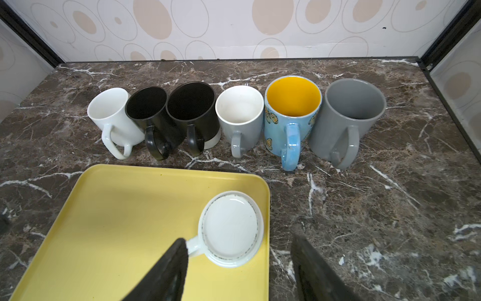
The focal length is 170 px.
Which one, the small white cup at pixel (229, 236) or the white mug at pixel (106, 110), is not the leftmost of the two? The small white cup.
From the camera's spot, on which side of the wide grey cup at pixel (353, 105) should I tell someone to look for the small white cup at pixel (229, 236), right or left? Left.
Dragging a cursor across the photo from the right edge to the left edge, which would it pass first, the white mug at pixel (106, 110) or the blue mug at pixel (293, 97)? The blue mug.
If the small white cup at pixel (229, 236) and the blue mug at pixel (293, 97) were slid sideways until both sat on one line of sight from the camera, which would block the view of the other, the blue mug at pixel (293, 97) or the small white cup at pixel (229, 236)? The small white cup.
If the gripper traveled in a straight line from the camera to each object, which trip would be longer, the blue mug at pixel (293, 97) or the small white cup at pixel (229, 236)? The blue mug.
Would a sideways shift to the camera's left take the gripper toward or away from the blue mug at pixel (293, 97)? Away from.
